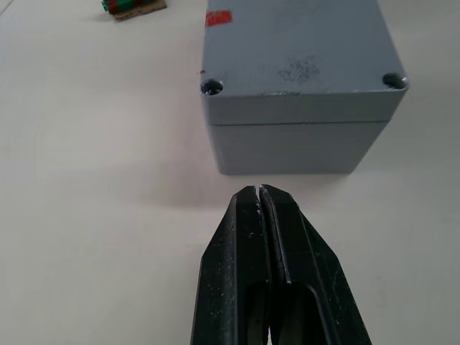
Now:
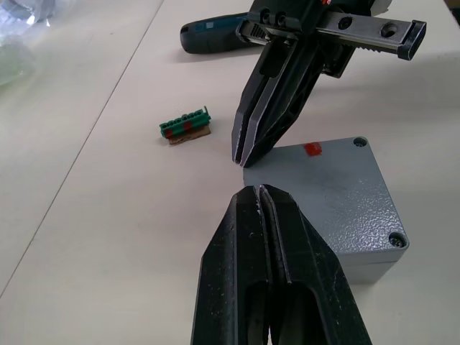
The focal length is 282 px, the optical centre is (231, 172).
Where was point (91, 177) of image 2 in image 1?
[9, 49]
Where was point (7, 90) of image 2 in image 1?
out of view
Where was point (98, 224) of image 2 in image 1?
[9, 100]
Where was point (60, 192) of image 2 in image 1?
out of view
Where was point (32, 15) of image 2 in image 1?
out of view
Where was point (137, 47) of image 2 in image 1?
out of view
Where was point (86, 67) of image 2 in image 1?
out of view
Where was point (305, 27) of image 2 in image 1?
out of view
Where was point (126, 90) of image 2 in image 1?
out of view
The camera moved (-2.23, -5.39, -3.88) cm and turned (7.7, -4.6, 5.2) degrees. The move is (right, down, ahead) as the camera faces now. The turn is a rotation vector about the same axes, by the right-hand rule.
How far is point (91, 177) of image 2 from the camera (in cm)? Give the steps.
In image 1: (9, 49)
Lens distortion: too large to triangulate
Estimated depth ≈ 27.2 cm
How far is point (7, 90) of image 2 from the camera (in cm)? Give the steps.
In image 1: out of view, so can't triangulate
Estimated depth ≈ 39.1 cm
